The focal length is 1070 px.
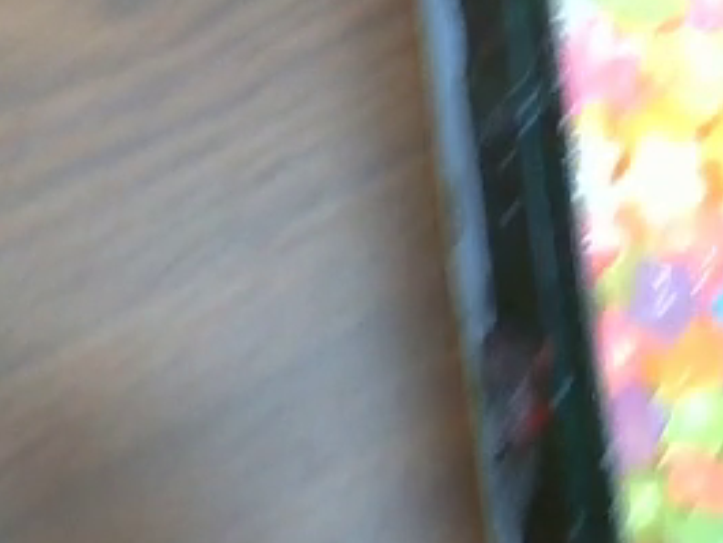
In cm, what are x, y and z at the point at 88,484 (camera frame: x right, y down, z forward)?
(-5.4, 4.2, 20.9)

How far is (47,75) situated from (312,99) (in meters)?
0.053

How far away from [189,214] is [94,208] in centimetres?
1.9

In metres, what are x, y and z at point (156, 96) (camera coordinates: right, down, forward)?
(-0.041, -0.035, 0.223)

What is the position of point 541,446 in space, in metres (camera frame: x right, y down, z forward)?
(0.035, 0.034, 0.203)

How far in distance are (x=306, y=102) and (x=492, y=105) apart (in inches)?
1.63

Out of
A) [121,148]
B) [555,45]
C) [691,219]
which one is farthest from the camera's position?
[691,219]

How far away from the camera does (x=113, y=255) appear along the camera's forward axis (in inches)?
8.51

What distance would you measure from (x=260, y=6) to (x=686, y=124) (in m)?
0.097

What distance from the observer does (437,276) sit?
0.771 ft

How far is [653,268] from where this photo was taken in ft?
0.776

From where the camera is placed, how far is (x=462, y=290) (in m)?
0.234

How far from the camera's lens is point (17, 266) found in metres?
0.211

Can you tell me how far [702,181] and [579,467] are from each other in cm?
8.5

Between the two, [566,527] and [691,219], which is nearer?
[566,527]

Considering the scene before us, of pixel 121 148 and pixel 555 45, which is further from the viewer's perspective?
pixel 121 148

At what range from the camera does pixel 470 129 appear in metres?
0.223

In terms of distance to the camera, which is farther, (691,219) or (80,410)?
(691,219)

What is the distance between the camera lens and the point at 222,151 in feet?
0.738

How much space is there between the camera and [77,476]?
0.684 ft

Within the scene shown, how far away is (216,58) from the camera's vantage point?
0.745 feet

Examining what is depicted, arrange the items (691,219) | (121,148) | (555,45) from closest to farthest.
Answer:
1. (555,45)
2. (121,148)
3. (691,219)

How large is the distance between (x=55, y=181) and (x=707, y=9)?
14.8cm
